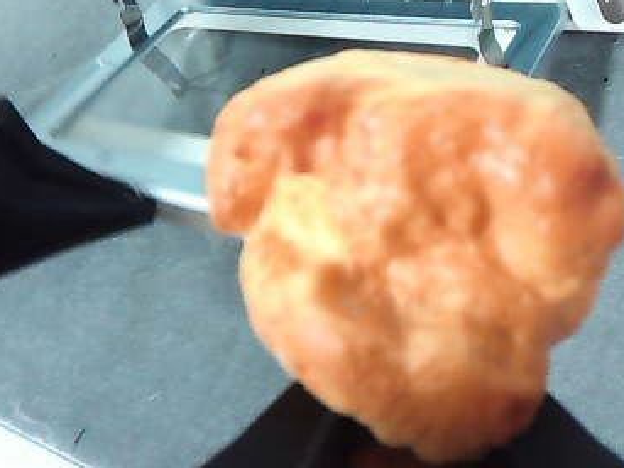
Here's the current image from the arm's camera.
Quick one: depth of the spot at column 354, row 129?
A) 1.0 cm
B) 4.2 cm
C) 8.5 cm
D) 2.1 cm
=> C
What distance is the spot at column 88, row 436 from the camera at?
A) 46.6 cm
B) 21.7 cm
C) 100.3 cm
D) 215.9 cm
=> A
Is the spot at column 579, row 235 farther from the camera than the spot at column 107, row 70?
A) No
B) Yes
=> A
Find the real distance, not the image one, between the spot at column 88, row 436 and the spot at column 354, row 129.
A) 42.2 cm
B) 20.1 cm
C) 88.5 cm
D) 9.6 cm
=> A
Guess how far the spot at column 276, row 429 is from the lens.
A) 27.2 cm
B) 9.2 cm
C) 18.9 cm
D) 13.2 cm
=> B
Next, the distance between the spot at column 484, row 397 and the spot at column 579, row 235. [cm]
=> 2.0 cm
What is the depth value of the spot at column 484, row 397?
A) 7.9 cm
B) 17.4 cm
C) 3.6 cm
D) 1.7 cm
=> A
